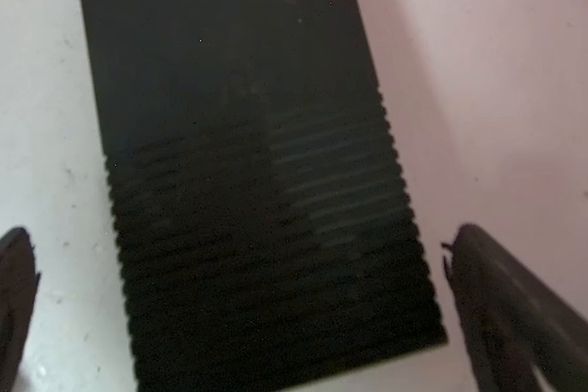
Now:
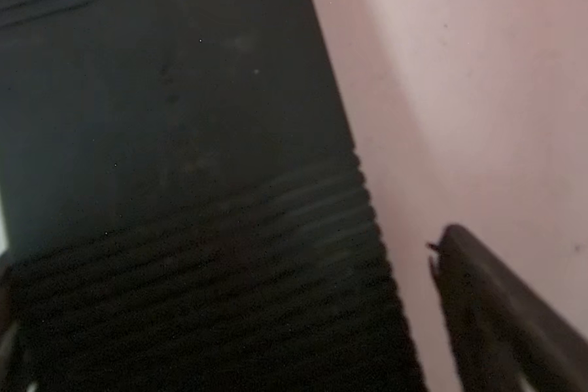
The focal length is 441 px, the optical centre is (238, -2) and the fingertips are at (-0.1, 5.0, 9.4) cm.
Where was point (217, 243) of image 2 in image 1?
[263, 153]
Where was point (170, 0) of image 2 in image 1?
out of view
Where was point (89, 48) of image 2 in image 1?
out of view
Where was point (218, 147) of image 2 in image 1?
[267, 78]
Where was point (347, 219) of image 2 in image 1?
[371, 143]
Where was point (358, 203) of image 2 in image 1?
[379, 131]
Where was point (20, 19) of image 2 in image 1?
out of view
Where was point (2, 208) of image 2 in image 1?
[97, 117]
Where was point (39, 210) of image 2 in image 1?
[126, 118]
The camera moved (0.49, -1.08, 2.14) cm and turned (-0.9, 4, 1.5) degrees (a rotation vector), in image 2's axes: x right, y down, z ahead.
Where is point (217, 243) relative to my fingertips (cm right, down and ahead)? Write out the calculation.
In image 1: (263, 153)
Lens distortion: small
With the camera's turn undone = (263, 153) rotated by (0.9, -4, -1.5) degrees = (236, 145)
Disparity in y = 145 - 243 = -98 px
Pixels from centre = 145 - (-2) = 147 px
Depth = (focal length * move down - pixels from centre * move ahead) / disparity = (441 * (-1.08) - 147 * 2.14) / (-98) = (-476.28 - 314.58) / (-98) = -790.86 / (-98) = 8.1 cm
Right of the camera ≈ -0.4 cm
Down from the camera ≈ 4.2 cm
From the fingertips = (right, down, depth) - fingertips = (-0.4, 4.2, 8.1) - (-0.1, 5.0, 9.4) = (-0.3, -0.8, -1.3) cm
Between the fingers? maybe
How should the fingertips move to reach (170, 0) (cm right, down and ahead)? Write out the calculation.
In image 1: out of view, so can't triangulate
Depth ≈ 8.7 cm
Right of the camera = (x - centre x) * depth / focal length = (170 - 238) * 8.7 / 441 = -1.3 cm
Down from the camera = (y - centre y) * depth / focal length = (0 - (-2)) * 8.7 / 441 = 0.0 cm
From the fingertips = (right, down, depth) - fingertips = (-1.3, 0.0, 8.7) - (-0.1, 5.0, 9.4) = (-1.2, -5.0, -0.7) cm
Between the fingers? no
